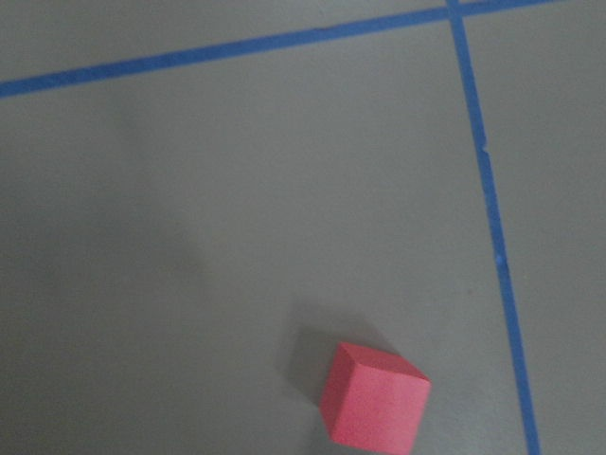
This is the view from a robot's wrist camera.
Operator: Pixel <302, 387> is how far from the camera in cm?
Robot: Roughly 30.7 centimeters
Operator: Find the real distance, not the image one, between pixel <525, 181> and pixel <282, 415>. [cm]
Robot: Roughly 24.5 centimeters
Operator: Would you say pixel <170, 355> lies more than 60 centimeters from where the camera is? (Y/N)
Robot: N
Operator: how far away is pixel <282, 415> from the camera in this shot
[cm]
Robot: Roughly 30.6 centimeters
